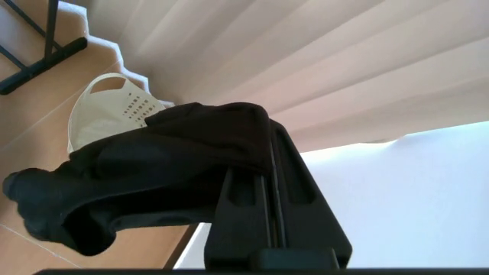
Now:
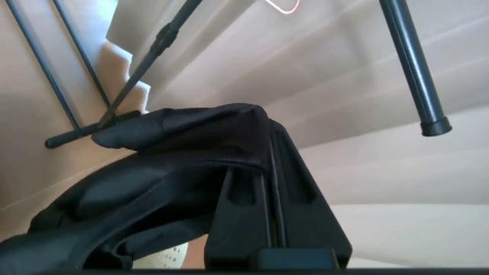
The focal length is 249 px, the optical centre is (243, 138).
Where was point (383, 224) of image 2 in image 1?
[346, 49]
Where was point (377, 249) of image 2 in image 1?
[346, 80]
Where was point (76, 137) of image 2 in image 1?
[27, 77]
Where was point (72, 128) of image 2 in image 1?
[18, 69]
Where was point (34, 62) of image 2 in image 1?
out of view
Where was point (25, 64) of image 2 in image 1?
out of view
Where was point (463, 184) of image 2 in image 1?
out of view
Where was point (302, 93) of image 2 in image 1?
out of view
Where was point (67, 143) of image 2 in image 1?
[20, 85]
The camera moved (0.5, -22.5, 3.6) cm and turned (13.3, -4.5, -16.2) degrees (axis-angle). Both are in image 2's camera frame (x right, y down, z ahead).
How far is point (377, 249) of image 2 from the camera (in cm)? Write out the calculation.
Same point in image 1: (346, 80)
Lens distortion: small
Without the rotation = (346, 80) rotated by (-13.3, 4.5, 16.2) degrees = (372, 171)
Disparity in y = 171 − 249 = -78 px
Pixels from centre = 171 − 138 = 33 px
Depth = (focal length × move down − pixels from centre × move ahead) ÷ disparity = (249 × (-22.5) − 33 × 3.6) ÷ (-78) = (-5602.5 − 118.8) ÷ (-78) = -5721.3 ÷ (-78) = 73.4 cm
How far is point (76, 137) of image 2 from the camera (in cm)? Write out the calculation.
Same point in image 1: (27, 77)
Lens distortion: too large to triangulate
Estimated depth ≈ 104.6 cm
